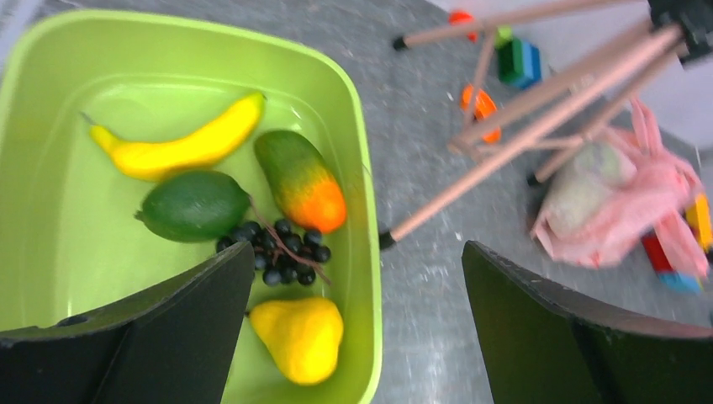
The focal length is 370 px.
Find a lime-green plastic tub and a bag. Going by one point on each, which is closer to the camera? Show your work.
Lime-green plastic tub: at (150, 71), depth ≈ 34.8 cm
Bag: at (622, 189), depth ≈ 48.0 cm
Compare the depths: 34.8 < 48.0
Answer: lime-green plastic tub
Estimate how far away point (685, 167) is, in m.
0.50
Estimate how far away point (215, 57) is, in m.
0.35
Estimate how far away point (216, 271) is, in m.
0.11
